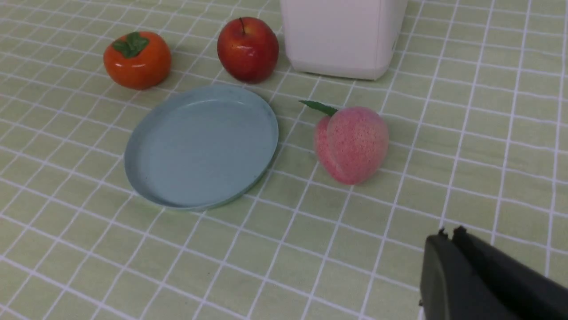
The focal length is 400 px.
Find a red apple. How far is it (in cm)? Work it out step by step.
Location: (247, 41)
Opposite edges: (217, 46), (277, 53)
Size in pixels = sqrt((277 - 217)^2 + (53 - 46)^2) = 60 px
Physical size: about 7.8 cm
Distance from the camera = focal length * physical size / size in pixels = 400 * 7.8 / 60 = 52.0 cm
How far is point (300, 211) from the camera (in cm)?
43.1
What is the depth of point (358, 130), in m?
0.393
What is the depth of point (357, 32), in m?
0.447
